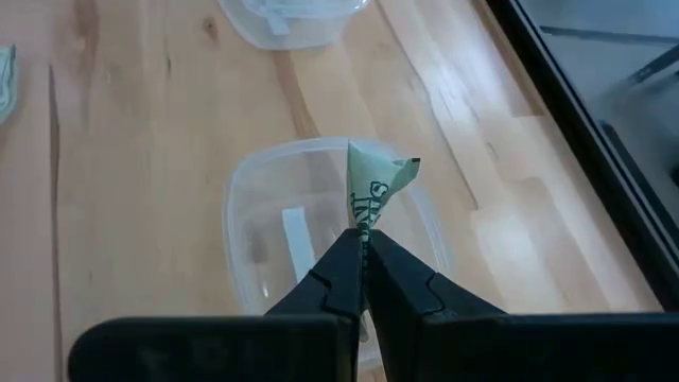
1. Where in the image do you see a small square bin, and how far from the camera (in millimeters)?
column 318, row 227, 185 millimetres
